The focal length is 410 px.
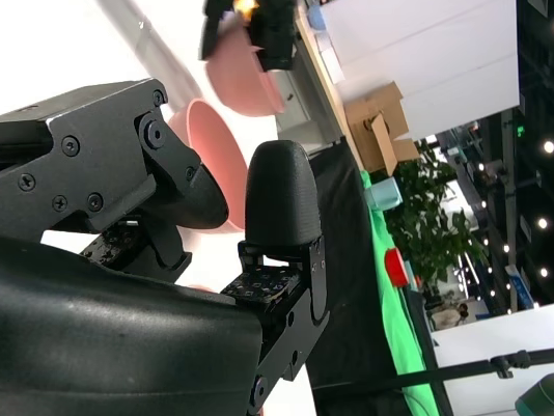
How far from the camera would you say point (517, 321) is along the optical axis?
2312mm

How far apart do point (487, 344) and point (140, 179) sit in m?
2.639

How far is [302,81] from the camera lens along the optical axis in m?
1.922

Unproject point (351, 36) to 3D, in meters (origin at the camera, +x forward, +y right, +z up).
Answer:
(2.108, 0.375, 0.867)

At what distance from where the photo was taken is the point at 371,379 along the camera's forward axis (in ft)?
2.811

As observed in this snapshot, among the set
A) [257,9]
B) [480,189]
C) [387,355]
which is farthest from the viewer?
[480,189]

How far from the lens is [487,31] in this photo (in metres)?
2.129

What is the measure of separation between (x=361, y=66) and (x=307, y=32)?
1.775 feet

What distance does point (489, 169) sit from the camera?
4.273 metres

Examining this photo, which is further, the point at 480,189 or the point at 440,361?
the point at 480,189

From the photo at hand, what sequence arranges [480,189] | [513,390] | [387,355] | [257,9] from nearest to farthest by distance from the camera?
[257,9] → [387,355] → [513,390] → [480,189]

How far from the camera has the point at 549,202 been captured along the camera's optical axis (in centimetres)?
419.4

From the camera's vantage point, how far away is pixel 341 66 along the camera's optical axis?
2.195 metres

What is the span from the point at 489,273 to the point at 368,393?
13.235ft

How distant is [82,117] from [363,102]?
2259mm

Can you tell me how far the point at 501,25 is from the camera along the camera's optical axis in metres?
2.110

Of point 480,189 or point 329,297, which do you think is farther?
point 480,189

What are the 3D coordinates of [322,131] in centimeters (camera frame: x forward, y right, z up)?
(208.4, 22.6, 38.5)

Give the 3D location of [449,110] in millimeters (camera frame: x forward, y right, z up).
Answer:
(2404, 1002, 565)

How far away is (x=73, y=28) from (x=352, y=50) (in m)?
2.027

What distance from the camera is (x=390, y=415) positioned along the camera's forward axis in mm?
798

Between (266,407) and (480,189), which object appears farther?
(480,189)

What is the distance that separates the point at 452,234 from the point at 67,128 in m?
4.237
